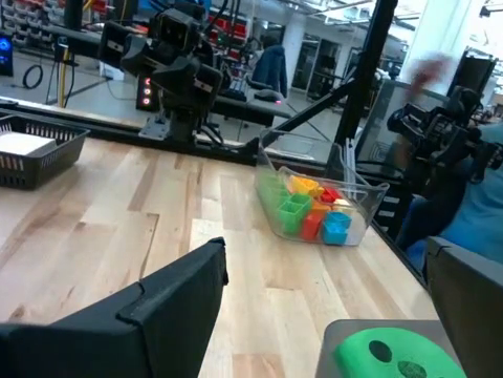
vertical error from the tool axis to the green die at pixel 393,355, wrist view (centimetres; use signs: + is down) = 11.7
forward distance from the gripper tips along the gripper's axis to the green die at pixel 393,355 (centimetres) = 7.2
the green die at pixel 393,355 horizontal offset from tool tip (centimetres; positive means right) = 5.2
